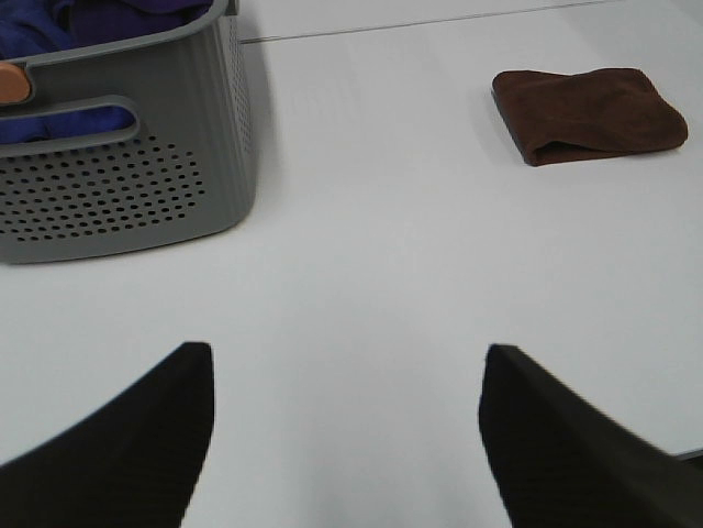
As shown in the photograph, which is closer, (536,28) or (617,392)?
(617,392)

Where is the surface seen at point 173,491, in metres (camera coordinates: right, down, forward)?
(-0.031, 0.044, 0.096)

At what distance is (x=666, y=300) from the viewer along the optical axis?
0.423m

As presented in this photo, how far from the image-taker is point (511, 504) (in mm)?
104

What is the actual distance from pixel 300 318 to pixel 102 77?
0.212 m

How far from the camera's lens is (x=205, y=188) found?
1.393ft

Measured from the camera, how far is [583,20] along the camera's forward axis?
0.709m

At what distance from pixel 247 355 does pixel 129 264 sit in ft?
0.458

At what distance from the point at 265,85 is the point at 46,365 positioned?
37.3 cm

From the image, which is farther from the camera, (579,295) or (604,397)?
(579,295)

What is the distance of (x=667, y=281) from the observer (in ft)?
1.428

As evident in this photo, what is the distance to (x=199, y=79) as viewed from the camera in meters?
0.354

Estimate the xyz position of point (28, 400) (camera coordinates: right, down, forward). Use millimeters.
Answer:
(-222, 111, 378)

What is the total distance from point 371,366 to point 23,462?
0.329 m

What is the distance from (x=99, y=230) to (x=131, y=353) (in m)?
0.103

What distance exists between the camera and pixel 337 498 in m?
0.332

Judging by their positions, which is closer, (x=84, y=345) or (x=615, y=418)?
(x=615, y=418)

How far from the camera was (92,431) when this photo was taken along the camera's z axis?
81 millimetres

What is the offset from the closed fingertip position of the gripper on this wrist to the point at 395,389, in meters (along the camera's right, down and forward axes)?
(0.032, 0.072, 0.257)

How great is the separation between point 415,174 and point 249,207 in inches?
6.34

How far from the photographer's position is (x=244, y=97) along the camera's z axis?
0.508 m

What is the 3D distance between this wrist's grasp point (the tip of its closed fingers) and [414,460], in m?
0.253

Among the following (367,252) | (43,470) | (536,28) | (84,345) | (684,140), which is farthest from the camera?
(536,28)

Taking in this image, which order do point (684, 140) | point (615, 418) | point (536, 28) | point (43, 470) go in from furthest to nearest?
point (536, 28) → point (684, 140) → point (615, 418) → point (43, 470)

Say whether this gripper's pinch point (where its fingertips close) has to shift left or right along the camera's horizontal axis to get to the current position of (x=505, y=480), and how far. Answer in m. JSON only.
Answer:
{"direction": "right", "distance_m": 0.031}

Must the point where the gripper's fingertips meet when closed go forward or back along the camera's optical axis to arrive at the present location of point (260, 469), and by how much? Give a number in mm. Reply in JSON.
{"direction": "forward", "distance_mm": 223}

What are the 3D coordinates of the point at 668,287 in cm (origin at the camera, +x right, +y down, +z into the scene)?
(25.1, 3.7, 43.1)
